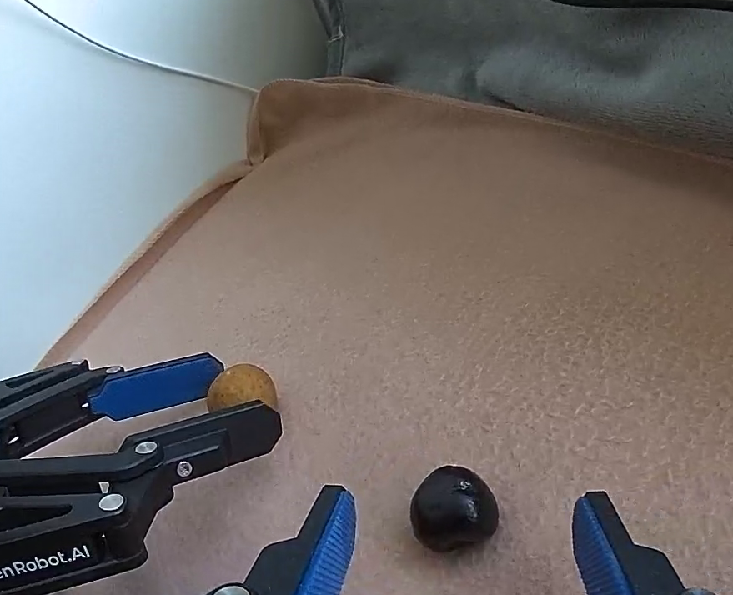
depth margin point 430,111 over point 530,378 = 13.1 cm
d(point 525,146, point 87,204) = 26.7 cm
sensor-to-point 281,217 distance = 29.4 cm
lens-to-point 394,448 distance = 16.6 cm
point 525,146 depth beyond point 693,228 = 7.7 cm
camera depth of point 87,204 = 29.6 cm
